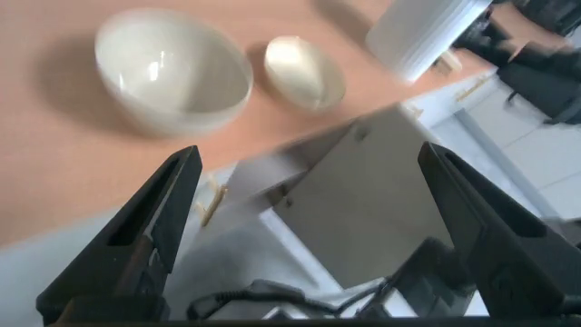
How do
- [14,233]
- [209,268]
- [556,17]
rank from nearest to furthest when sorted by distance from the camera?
[14,233], [209,268], [556,17]

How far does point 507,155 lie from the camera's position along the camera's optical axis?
206.3cm

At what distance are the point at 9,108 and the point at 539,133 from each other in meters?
2.501

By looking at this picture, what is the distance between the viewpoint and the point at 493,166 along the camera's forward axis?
6.960 ft

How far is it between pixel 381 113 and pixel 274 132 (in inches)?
14.54

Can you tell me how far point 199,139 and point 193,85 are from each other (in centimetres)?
7.8

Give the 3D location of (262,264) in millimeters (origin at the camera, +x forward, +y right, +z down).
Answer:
(1076, -103, 356)

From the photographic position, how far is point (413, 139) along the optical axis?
0.631 m

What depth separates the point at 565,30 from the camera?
66.38 inches

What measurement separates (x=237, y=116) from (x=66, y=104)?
0.528ft

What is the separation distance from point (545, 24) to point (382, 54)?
69.18 inches

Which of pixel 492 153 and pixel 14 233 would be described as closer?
pixel 14 233

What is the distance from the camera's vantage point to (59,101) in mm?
258

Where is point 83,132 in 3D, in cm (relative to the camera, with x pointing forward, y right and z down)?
(25.2, -17.8, -3.0)

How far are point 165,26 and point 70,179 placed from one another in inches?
6.82

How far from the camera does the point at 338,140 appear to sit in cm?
75.4

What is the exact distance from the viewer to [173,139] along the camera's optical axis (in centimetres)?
28.7

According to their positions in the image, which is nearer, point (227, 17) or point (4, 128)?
point (4, 128)

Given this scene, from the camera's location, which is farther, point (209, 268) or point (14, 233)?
point (209, 268)

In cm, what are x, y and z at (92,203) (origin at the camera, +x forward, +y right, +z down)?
(22.4, -15.2, 2.8)

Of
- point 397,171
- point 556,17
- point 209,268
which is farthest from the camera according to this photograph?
point 556,17

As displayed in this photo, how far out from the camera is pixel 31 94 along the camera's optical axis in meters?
0.250

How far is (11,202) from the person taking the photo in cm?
20.2
